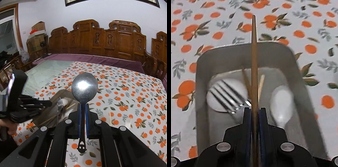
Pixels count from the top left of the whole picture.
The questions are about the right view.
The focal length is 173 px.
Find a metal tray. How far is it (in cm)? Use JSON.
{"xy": [227, 59], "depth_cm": 23.5}
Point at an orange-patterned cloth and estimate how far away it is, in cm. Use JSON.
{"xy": [312, 14], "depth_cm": 35.6}
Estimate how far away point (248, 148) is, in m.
0.082
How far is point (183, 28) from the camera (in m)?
0.323
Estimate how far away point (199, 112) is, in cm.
17.9
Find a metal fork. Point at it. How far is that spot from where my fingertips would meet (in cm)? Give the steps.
Where the fingertips would meet: pixel (254, 115), depth ≈ 13.1 cm
Metal fork: pixel (227, 98), depth ≈ 20.7 cm
Ahead = object depth - fingertip depth = 20.7 - 13.1 = 7.6 cm
Right of the fingertips ≈ -3.3 cm
Down from the fingertips ≈ 0.0 cm
Straight-line distance = sqrt(ahead^2 + right^2 + down^2) = sqrt(7.6^2 + (-3.3)^2 + 0.0^2) = 8.3 cm
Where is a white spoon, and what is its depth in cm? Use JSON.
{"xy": [282, 101], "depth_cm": 21.4}
